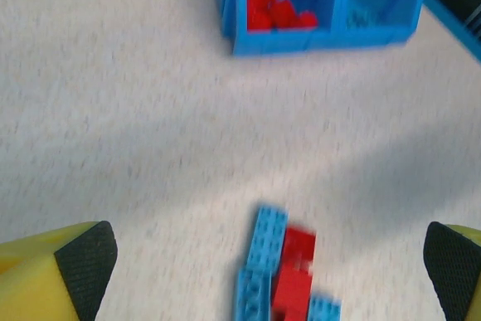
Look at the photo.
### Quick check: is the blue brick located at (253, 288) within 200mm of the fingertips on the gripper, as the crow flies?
No.

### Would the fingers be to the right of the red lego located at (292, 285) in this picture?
No.

